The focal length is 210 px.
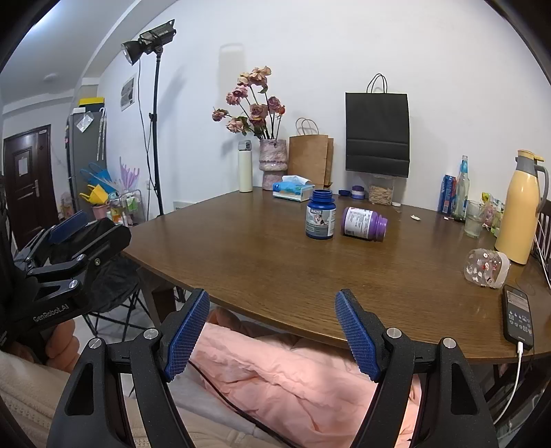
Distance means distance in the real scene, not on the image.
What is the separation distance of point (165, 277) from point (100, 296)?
0.784 meters

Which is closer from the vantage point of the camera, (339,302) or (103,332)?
(339,302)

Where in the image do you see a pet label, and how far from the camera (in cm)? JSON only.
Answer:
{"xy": [320, 214], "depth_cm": 42.8}

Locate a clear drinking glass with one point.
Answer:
[474, 219]

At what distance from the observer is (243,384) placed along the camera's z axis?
0.801ft

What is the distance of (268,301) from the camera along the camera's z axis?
0.266 m

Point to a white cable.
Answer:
[520,348]

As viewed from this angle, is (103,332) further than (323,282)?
Yes

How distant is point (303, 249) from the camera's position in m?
0.408

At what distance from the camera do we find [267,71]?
24.22 inches

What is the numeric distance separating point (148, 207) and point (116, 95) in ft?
4.841

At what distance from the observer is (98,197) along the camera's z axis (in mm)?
1723

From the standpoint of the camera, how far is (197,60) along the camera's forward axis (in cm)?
99.5

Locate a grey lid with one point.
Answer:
[526,165]

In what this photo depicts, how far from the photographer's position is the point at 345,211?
45.9 centimetres

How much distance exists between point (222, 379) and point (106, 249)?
25.6cm

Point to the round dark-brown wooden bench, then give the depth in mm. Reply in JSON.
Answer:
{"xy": [276, 265], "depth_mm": 352}

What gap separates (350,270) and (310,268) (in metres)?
0.067

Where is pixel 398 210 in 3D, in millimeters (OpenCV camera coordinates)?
(481, -90, 702)

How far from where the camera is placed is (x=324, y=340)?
208 mm

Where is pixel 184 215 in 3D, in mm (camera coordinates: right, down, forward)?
(-280, -57, 629)
